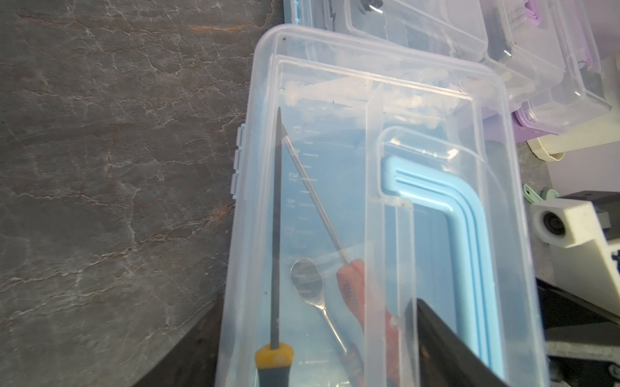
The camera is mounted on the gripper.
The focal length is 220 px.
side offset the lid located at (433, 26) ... 10 centimeters to the right
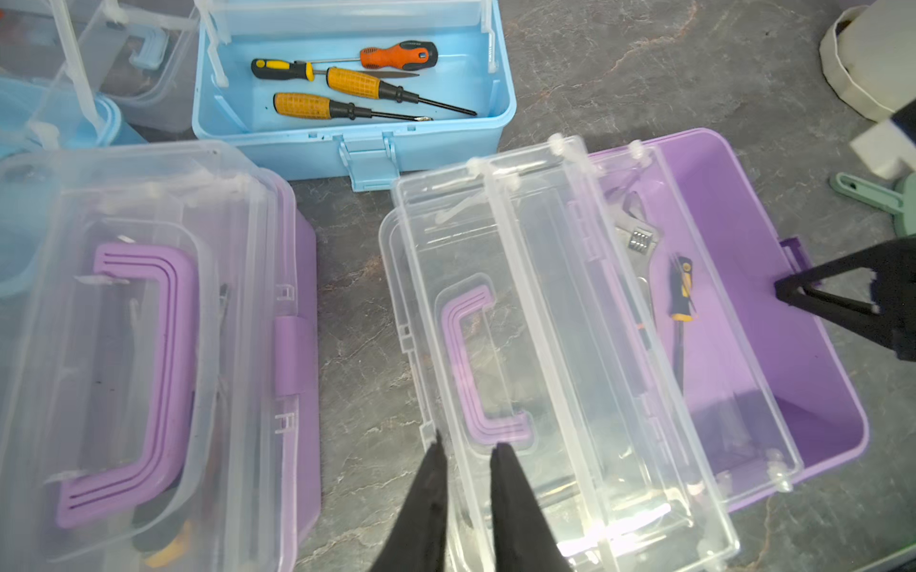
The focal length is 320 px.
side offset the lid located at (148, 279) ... 17 centimeters to the left
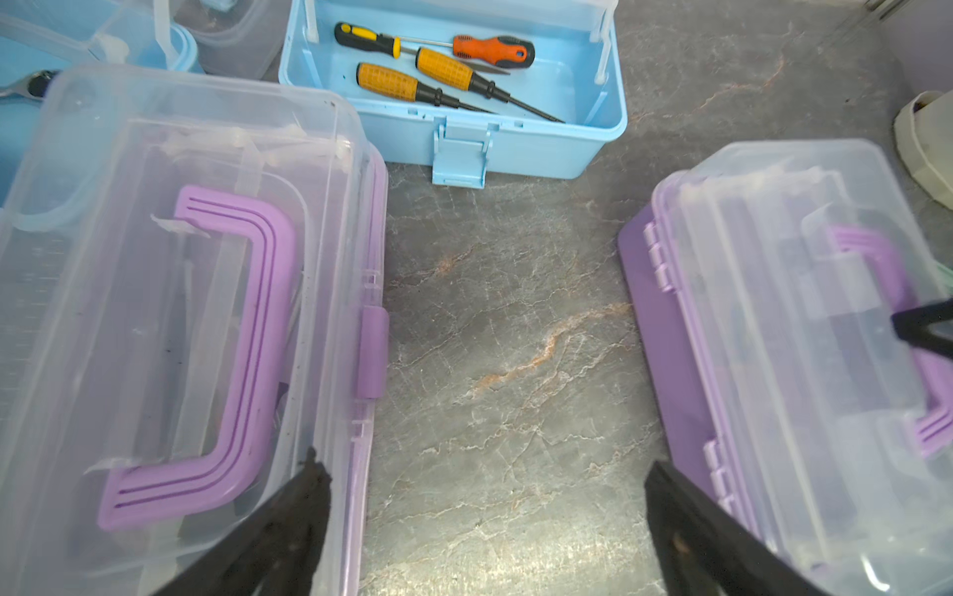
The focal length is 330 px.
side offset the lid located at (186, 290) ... 13 centimeters to the left
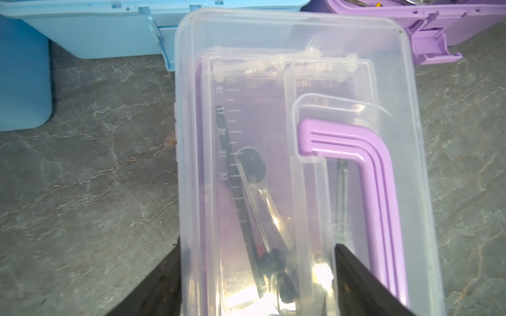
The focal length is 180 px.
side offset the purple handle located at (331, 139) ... 4 centimeters to the right
